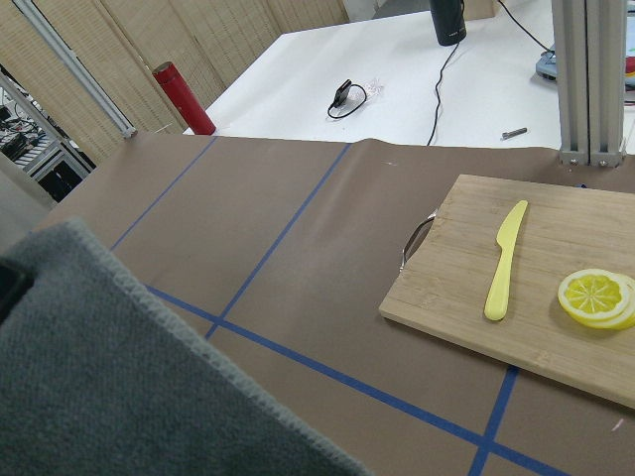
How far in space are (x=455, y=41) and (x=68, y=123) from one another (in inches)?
55.68

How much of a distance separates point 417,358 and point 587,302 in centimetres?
17.8

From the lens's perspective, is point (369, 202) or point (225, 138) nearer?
point (369, 202)

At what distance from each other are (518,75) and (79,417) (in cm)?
101.7

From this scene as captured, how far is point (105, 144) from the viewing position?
1.83 m

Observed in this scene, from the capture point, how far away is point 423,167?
0.71 meters

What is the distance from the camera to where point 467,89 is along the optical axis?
0.98 metres

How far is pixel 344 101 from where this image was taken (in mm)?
1169

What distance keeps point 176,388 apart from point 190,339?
0.058 ft

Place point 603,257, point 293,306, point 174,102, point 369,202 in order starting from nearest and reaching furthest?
point 603,257 < point 293,306 < point 369,202 < point 174,102

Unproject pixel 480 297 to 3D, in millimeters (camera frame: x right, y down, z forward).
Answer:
(178, 66, 504)

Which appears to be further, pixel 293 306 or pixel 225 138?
pixel 225 138

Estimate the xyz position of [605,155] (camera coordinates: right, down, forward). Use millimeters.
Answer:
(347, -98, 553)

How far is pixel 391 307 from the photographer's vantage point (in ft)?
1.79

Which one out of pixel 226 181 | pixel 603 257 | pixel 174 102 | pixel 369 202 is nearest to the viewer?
pixel 603 257

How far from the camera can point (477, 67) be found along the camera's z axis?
1.03 m

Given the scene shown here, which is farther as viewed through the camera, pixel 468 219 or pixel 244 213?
pixel 244 213

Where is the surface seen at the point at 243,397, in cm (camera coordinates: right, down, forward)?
(-2.2, 4.7, 13.5)

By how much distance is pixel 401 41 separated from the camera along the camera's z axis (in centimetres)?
126.8

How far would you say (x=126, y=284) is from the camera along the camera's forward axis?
0.14 metres

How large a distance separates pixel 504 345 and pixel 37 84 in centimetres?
179.3

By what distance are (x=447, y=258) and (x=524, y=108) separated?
47.3 cm

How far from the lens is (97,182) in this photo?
121.5 cm
